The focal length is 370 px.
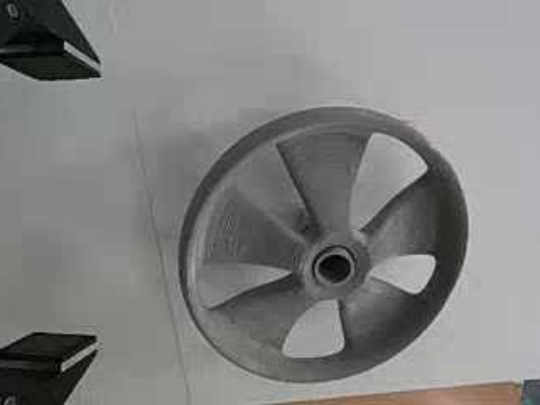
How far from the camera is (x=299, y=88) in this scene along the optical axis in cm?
39.2

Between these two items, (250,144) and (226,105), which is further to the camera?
(226,105)

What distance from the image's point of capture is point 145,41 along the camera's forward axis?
1.216 ft

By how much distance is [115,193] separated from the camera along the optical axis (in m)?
0.425

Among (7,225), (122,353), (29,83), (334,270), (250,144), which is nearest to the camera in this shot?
(250,144)

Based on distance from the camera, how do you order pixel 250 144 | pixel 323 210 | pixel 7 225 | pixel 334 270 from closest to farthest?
pixel 250 144 → pixel 323 210 → pixel 334 270 → pixel 7 225

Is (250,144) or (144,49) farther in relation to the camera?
(144,49)

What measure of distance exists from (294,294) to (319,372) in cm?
10.2

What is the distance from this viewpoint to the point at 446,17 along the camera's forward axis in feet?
1.222

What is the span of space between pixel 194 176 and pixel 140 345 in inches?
10.09

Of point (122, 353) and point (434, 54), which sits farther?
point (122, 353)

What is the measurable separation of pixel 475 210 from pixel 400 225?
0.496ft

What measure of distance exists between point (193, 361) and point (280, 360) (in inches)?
7.06

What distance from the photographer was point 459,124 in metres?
0.410

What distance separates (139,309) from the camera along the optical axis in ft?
1.572

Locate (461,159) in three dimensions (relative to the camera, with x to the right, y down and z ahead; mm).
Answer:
(225, -50, 425)

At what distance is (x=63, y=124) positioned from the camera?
1.300 feet

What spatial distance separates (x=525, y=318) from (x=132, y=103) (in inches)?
23.01

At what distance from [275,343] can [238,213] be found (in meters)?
0.154

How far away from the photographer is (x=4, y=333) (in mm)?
486

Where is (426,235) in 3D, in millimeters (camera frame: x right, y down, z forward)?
(158, 33, 368)

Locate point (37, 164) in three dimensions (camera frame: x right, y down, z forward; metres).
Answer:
(-0.263, -0.043, 0.411)

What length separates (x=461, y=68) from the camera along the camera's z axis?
1.280 ft
